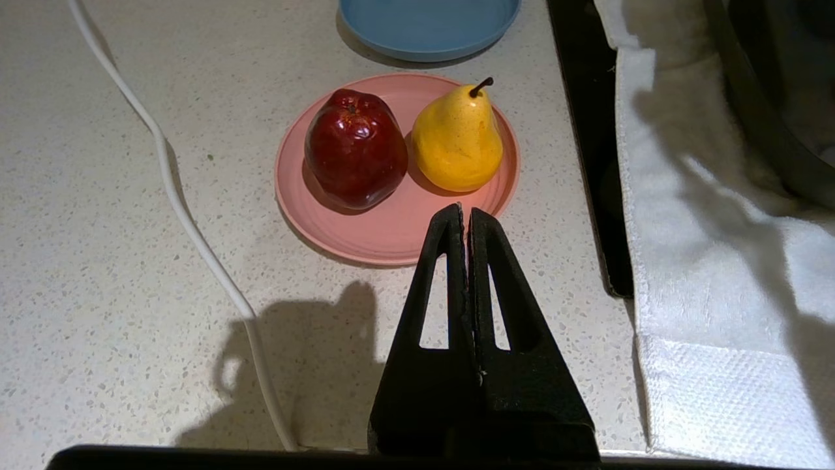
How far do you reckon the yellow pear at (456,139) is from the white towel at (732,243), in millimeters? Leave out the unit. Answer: 211
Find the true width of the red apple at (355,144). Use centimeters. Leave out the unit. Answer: 6.8
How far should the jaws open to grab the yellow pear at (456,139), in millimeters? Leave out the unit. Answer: 66
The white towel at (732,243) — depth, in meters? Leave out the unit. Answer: 0.302
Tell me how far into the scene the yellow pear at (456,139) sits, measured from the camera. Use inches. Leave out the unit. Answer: 12.3
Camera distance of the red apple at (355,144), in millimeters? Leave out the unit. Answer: 279
